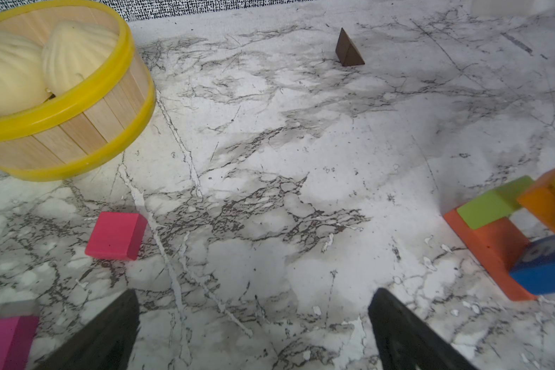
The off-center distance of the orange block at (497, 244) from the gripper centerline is 164 millimeters right.
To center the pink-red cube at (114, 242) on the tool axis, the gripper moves 95 millimeters left and 30 millimeters down.
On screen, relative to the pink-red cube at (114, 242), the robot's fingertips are lower.
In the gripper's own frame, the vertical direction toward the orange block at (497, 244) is down.
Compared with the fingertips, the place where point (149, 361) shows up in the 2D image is lower.
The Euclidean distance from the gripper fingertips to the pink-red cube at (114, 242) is 119 millimeters.
